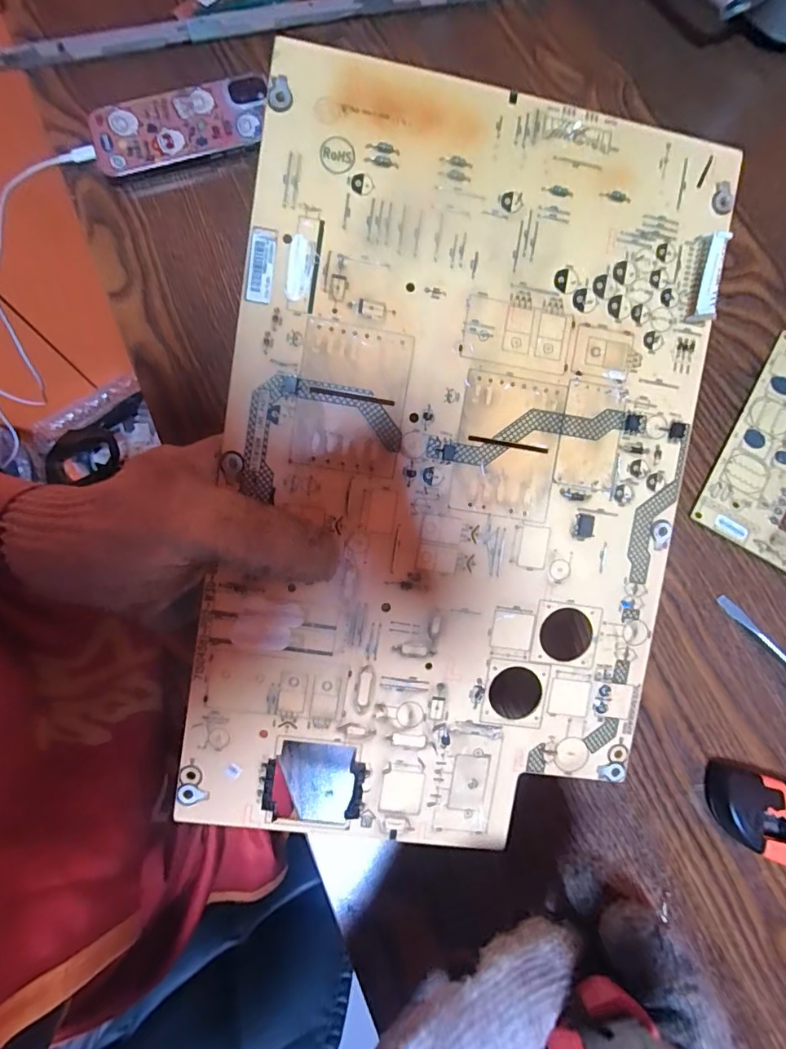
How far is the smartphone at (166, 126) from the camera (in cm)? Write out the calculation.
Opposite edges: (93, 146), (264, 107)
True size across the line of sight ≈ 14.1 cm
Size in pixels = √((264 − 93)² + (146 − 107)²) = 175 px
Focal length ≈ 480 px
Depth = focal length × true size ÷ size in pixels = 480 × 14.1 ÷ 175 = 38.7 cm
